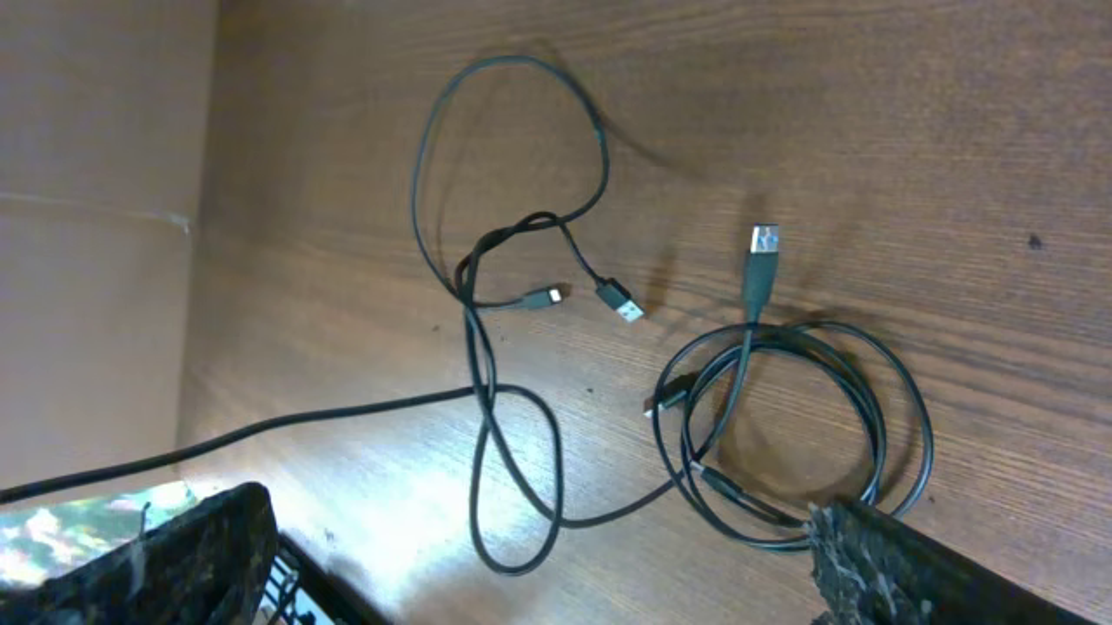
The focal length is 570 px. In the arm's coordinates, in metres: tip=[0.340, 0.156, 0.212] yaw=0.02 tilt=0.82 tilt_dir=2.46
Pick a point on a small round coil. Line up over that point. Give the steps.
Small round coil: pixel (918, 433)
Spot straight below the gripper: (850, 410)
Offset right in the picture ≈ 0.027 m
Offset up in the picture ≈ -0.009 m
Picture right, in the arm's axes = (cos(yaw), sin(yaw)) = (cos(0.02), sin(0.02)) = (1.000, 0.020)
Picture up, in the arm's axes = (-sin(yaw), cos(yaw)) = (-0.020, 1.000)
Move = offset right · picture right + offset up · picture up = 0.027 · (1.000, 0.020) + (-0.009) · (-0.020, 1.000) = (0.027, -0.008) m
Target = tip + move = (0.340, 0.156) + (0.027, -0.008) = (0.367, 0.148) m
Length of the move = √(0.027² + (-0.008)²) = 0.028 m
Lined up to begin with (within 0.02 m)? 0.028 ≥ 0.02, so no
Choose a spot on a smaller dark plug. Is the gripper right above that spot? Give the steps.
Smaller dark plug: pixel (621, 304)
Spot straight below the gripper: (850, 410)
Offset right in the picture ≈ -0.126 m
Offset up in the picture ≈ 0.056 m
Picture right, in the arm's axes = (cos(yaw), sin(yaw)) = (cos(0.02), sin(0.02)) = (1.000, 0.020)
Picture up, in the arm's axes = (-sin(yaw), cos(yaw)) = (-0.020, 1.000)
Move = offset right · picture right + offset up · picture up = -0.126 · (1.000, 0.020) + 0.056 · (-0.020, 1.000) = (-0.127, 0.053) m
Target = tip + move = (0.340, 0.156) + (-0.127, 0.053) = (0.213, 0.209) m
Length of the move = √((-0.127)² + 0.053²) = 0.138 m
Lined up (within 0.02 m)? 0.138 ≥ 0.02, so no
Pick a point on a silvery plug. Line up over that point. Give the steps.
Silvery plug: pixel (761, 243)
Spot straight below the gripper: (850, 410)
Offset right in the picture ≈ -0.034 m
Offset up in the picture ≈ 0.080 m
Picture right, in the arm's axes = (cos(yaw), sin(yaw)) = (cos(0.02), sin(0.02)) = (1.000, 0.020)
Picture up, in the arm's axes = (-sin(yaw), cos(yaw)) = (-0.020, 1.000)
Move = offset right · picture right + offset up · picture up = -0.034 · (1.000, 0.020) + 0.080 · (-0.020, 1.000) = (-0.036, 0.079) m
Target = tip + move = (0.340, 0.156) + (-0.036, 0.079) = (0.304, 0.235) m
Length of the move = √((-0.036)² + 0.079²) = 0.087 m
Lined up to begin with (within 0.02 m)? 0.087 ≥ 0.02, so no
